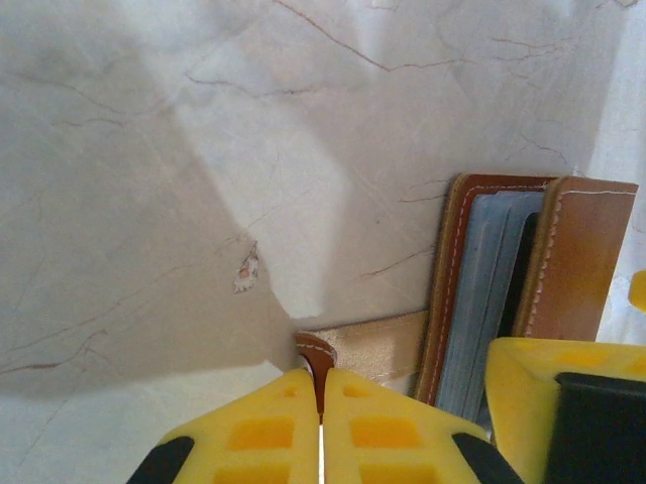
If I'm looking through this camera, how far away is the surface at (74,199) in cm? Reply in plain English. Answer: The surface at (74,199) has a depth from the camera of 6.3 cm.
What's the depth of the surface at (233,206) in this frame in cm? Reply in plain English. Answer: The depth of the surface at (233,206) is 7.8 cm.
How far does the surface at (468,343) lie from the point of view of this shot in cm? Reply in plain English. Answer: In camera coordinates, the surface at (468,343) has a depth of 11.1 cm.
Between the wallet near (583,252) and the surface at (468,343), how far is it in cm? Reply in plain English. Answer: The distance of the surface at (468,343) from the wallet near (583,252) is about 4.4 cm.
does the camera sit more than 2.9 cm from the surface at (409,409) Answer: Yes.
